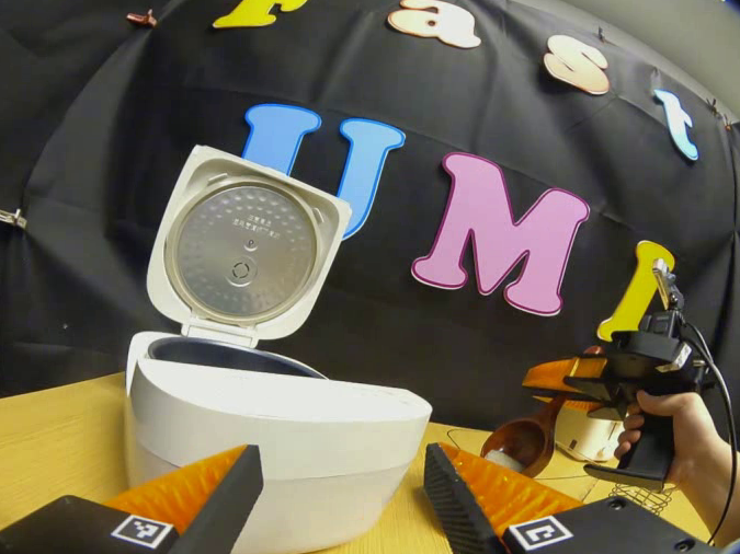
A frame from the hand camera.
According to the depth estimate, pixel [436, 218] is 67.4 cm from the camera.
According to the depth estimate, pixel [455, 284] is 68.3 cm from the camera.
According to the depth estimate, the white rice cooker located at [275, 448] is 16.8 cm from the camera.
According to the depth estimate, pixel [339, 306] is 69.7 cm from the camera.
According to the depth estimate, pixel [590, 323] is 68.1 cm from the camera.
